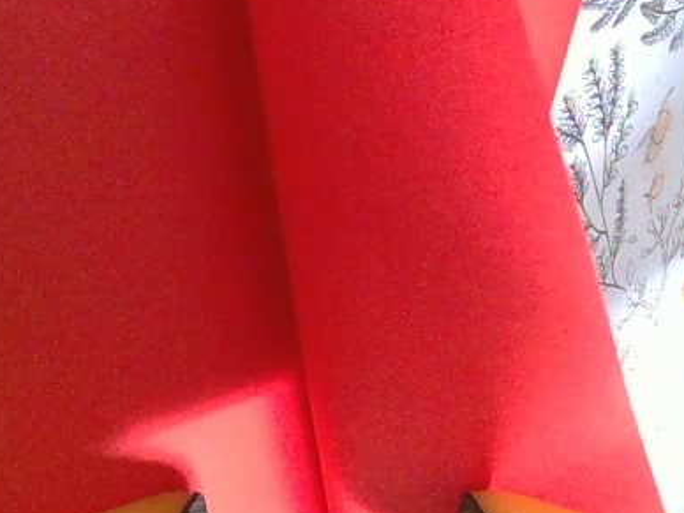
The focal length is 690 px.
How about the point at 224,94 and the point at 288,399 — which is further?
the point at 288,399

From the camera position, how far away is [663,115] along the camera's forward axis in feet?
0.577

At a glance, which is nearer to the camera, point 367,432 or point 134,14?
point 134,14

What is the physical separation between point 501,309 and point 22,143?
0.057 meters

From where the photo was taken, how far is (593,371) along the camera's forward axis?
0.090m

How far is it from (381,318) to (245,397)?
2.1cm

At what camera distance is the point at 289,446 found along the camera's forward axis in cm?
10.2

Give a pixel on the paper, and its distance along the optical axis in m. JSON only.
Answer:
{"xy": [279, 200], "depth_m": 0.085}

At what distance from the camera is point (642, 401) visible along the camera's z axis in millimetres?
269

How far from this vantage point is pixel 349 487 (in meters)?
0.101

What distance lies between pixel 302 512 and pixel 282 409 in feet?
0.074

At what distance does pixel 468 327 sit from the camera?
87mm

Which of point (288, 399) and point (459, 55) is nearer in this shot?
point (459, 55)

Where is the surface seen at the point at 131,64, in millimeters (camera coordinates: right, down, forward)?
(-20, -18, 65)

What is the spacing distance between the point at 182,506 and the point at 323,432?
26 millimetres

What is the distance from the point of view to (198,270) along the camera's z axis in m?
0.079

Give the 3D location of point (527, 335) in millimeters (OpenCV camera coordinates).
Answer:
(24, 10, 88)

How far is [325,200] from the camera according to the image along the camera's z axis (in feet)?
0.270
